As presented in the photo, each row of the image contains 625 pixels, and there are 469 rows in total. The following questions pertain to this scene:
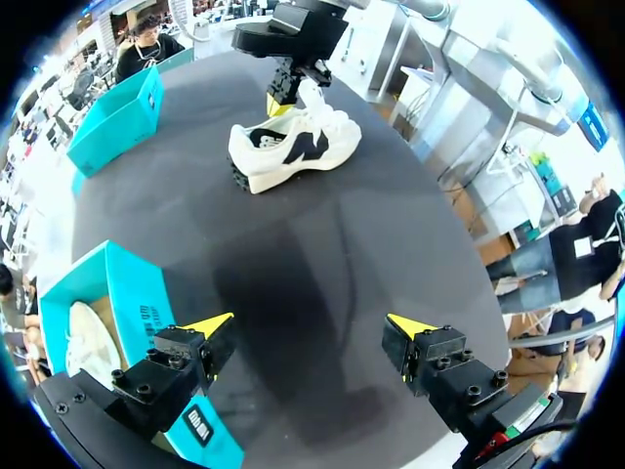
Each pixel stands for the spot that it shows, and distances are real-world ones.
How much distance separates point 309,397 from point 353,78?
2886mm

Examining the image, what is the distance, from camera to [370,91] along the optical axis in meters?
1.83

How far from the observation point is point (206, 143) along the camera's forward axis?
1.334 feet

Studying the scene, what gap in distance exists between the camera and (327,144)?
1.177ft

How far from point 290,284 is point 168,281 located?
21.5 centimetres

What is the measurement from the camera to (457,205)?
1.04 metres

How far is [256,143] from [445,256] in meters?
0.43

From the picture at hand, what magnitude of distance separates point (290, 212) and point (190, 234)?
186 millimetres

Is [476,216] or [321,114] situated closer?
[321,114]

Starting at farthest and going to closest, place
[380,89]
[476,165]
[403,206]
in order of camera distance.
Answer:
[380,89], [476,165], [403,206]

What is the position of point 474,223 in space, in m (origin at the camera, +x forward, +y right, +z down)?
(1.008, 1.035, -0.103)

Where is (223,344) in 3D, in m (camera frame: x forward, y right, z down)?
(0.081, -0.041, 0.049)

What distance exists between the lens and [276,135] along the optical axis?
34.4 centimetres

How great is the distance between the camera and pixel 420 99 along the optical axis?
2.979ft

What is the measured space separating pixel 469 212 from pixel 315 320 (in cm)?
123.8

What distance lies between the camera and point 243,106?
0.47m

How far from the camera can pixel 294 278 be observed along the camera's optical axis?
1.058 ft

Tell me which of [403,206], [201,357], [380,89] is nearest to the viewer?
[201,357]

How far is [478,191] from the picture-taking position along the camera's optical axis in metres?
0.84

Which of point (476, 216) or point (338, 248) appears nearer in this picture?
point (338, 248)

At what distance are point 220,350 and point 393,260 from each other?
33.6 centimetres

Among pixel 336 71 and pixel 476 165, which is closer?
pixel 476 165

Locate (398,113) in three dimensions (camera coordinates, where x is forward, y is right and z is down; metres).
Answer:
(1.154, 0.615, -0.876)
